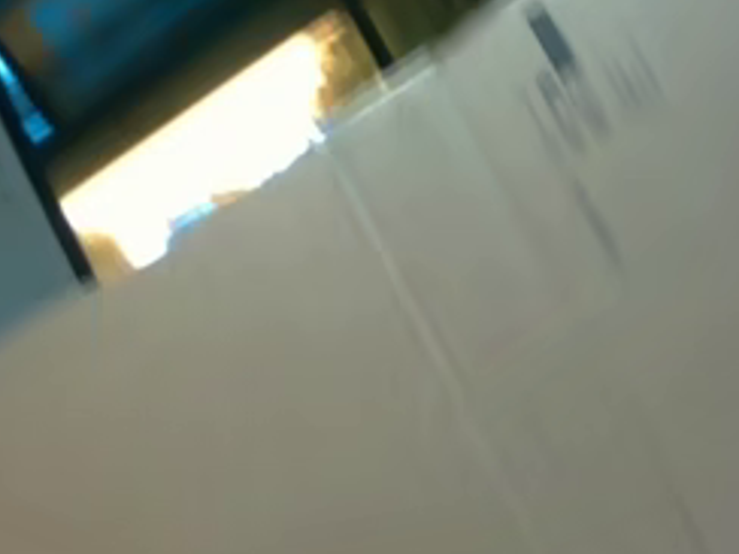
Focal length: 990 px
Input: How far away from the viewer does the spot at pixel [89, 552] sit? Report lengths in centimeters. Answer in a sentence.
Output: That's 111.9 cm.
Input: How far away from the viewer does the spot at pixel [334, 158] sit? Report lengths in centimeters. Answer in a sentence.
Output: That's 98.1 cm.
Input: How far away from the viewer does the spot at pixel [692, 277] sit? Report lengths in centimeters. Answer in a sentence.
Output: That's 86.4 cm.
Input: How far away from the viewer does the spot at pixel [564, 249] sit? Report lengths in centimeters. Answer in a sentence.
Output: That's 90.3 cm.
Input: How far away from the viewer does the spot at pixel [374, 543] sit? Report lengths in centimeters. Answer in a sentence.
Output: That's 98.6 cm.
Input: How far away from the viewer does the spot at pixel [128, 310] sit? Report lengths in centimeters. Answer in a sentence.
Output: That's 108.2 cm.
